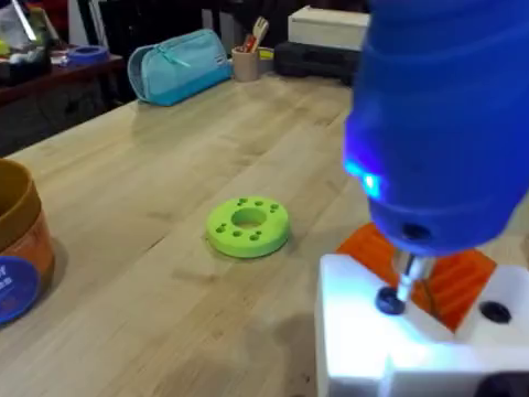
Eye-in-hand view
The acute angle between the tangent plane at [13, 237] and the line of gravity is 1°.
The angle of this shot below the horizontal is 35°.
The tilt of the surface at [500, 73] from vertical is 6°.
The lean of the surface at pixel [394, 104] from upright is 9°.
